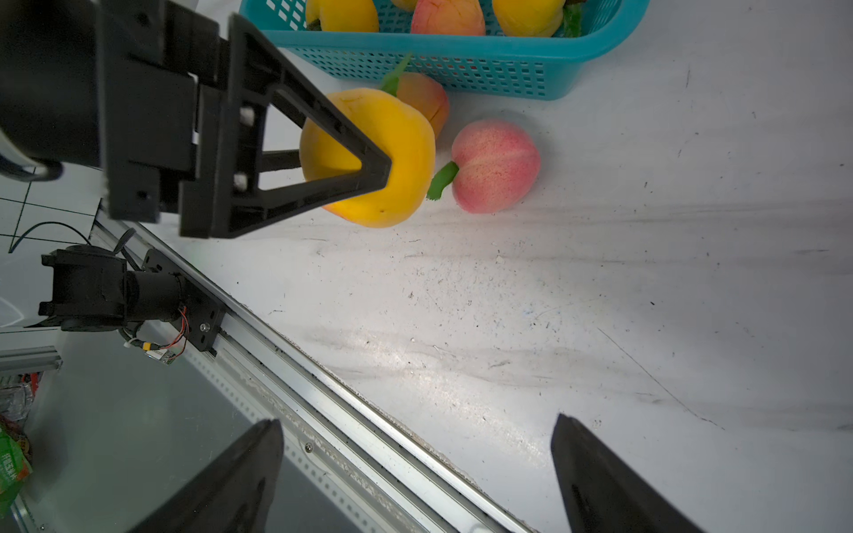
Question: If the robot picked up the reddish peach at pixel (442, 17) and carried it over to the pink peach at pixel (493, 152), would it move up or down in the image?
Answer: down

Question: Could you check whether the pink peach at pixel (493, 152) is right or left of the gripper in this image?
Answer: right

Question: In the image, going from the reddish peach at pixel (442, 17) to the green leaf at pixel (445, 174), is the direction up or down?
Answer: down

Question: Tell me: right or left, which direction moves the gripper toward the reddish peach at pixel (442, 17)?
Answer: right

Question: Based on this photo, does the turquoise basket at pixel (454, 54) appear right of the end effector? (Y/N)
Answer: Y

Question: Given the location of the turquoise basket at pixel (454, 54), what camera-frame translation (left/right, up/down, forward/back) would bring the green leaf at pixel (445, 174) to it? [centimetres] Roughly is fine. Use signs: + is left and up and forward.
Answer: (0, 7, -4)

